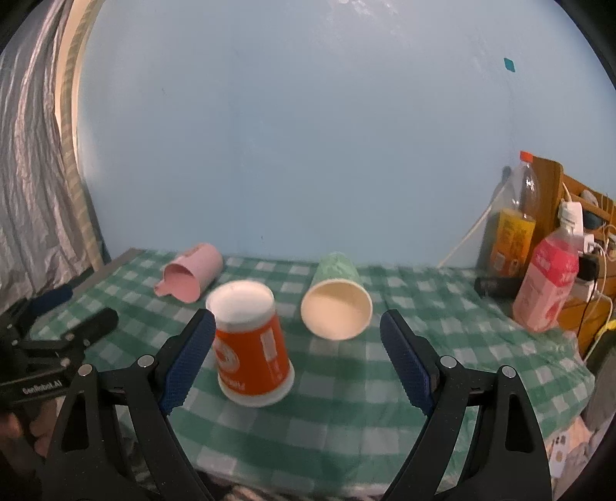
The photo places pixel (120, 217) at a depth of 52 centimetres.
The green paper cup near (339, 297) is more remote from the camera than pixel (258, 357) by 15 centimetres.
Between pixel (145, 307) and pixel (292, 418), the lens is nearest to pixel (292, 418).
The camera sees pixel (458, 261) at a depth of 43 centimetres.
Seen from the camera, pixel (220, 411) lies at a depth of 19 centimetres.
Looking through the camera, pixel (296, 142) is about 39 centimetres away.
